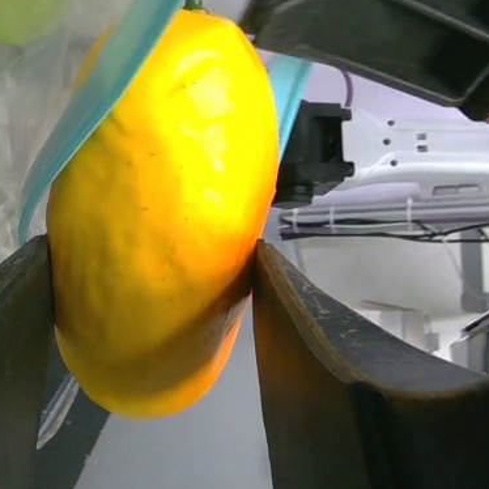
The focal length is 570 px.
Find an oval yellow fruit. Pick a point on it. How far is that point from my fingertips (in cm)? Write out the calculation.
Where the fingertips would meet: at (158, 251), depth ~ 14.9 cm
Oval yellow fruit: at (161, 194), depth ~ 11.8 cm
Ahead = object depth - fingertip depth = 11.8 - 14.9 = -3.1 cm
Right of the fingertips ~ 0.2 cm
Down from the fingertips ~ -1.6 cm
Distance = sqrt(ahead**2 + right**2 + down**2) = sqrt((-3.1)**2 + 0.2**2 + (-1.6)**2) = 3.5 cm
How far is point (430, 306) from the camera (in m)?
0.90
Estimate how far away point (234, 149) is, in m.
0.12
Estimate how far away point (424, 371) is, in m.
0.07
